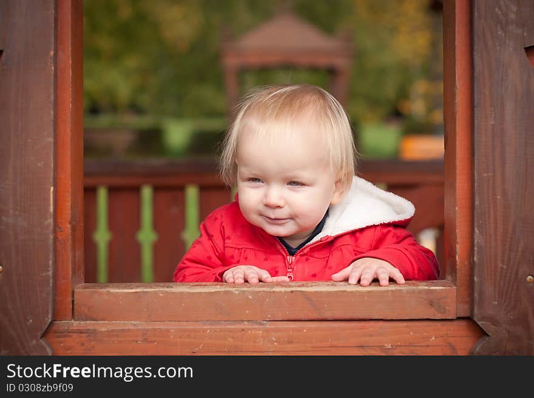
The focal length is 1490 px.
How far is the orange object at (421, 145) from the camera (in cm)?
1285.2
